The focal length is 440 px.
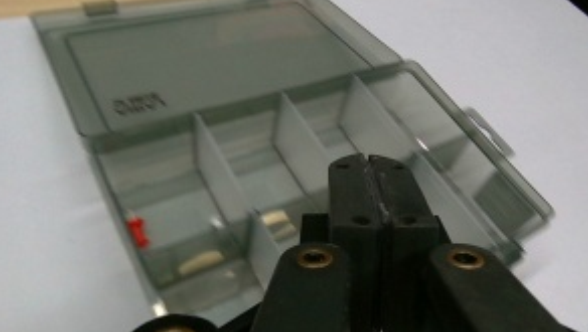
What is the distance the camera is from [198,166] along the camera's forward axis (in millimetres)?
247

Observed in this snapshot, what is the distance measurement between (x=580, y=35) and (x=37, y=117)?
48.9cm

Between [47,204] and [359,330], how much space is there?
193 millimetres

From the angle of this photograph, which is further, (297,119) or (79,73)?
(79,73)

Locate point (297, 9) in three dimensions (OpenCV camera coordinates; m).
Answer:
(0.004, -0.122, 0.350)

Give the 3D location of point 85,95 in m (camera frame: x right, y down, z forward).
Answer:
(-0.113, -0.038, 0.254)

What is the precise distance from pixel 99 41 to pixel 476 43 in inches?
11.89

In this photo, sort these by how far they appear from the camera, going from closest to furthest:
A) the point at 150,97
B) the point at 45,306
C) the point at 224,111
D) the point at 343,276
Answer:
the point at 343,276
the point at 45,306
the point at 224,111
the point at 150,97

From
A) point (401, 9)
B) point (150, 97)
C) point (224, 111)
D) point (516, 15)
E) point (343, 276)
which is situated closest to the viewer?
point (343, 276)

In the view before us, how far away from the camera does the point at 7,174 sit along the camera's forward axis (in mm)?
232

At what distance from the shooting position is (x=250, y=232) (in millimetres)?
198

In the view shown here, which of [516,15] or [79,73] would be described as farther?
[516,15]

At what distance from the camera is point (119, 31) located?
0.304m

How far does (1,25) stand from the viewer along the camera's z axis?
0.298 meters

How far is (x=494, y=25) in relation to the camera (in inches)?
16.23

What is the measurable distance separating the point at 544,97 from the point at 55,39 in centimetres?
36.5

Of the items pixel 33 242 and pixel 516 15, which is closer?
pixel 33 242

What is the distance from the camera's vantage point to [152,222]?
0.225 metres

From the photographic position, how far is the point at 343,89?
0.267 meters

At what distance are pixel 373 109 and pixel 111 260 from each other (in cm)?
15.8

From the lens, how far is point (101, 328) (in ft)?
0.627

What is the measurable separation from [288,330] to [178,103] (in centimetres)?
22.4

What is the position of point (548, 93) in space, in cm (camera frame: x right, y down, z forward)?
(21.9, -6.3, 35.9)
